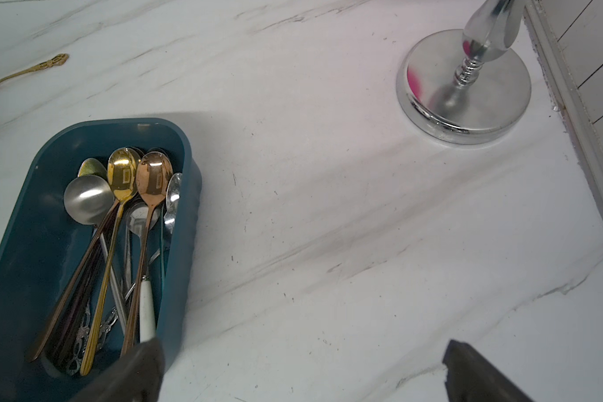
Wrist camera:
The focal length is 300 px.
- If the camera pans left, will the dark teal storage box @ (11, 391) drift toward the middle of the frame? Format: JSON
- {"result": "yes"}
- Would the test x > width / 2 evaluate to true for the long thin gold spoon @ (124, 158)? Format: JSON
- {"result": "no"}
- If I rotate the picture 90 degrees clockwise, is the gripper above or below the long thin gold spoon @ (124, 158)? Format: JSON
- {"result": "below"}
